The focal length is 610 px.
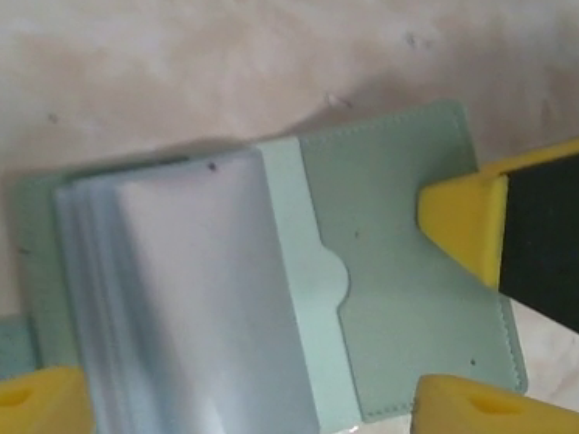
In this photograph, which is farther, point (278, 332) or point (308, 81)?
point (308, 81)

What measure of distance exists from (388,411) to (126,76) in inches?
5.82

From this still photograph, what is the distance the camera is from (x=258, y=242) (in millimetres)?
207

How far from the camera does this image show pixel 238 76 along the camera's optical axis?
22.0 cm

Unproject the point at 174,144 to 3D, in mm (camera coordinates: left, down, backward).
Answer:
(39, -25, -206)

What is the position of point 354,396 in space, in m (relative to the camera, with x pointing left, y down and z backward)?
(-0.022, 0.062, -0.219)

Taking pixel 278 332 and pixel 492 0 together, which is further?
pixel 492 0

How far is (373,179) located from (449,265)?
0.041 meters

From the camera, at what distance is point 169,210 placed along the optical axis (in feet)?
0.638

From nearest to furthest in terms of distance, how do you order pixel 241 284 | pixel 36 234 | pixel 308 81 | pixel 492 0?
pixel 36 234, pixel 241 284, pixel 308 81, pixel 492 0

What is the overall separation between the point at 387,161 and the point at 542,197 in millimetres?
59

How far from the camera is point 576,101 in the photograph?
300mm

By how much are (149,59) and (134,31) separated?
0.036 ft

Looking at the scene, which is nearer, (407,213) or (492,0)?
(407,213)

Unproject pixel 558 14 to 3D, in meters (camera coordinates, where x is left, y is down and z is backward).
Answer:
(-0.132, -0.100, -0.302)

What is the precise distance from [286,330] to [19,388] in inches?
5.20

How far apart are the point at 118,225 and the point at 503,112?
0.180 m

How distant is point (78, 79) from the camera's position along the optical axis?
19.4cm

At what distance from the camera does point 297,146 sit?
217 millimetres

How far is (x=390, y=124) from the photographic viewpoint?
222 millimetres

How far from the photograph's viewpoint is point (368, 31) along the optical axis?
0.817 feet

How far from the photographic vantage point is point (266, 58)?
22.6 centimetres

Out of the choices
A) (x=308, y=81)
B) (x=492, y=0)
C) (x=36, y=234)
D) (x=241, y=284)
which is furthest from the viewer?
(x=492, y=0)
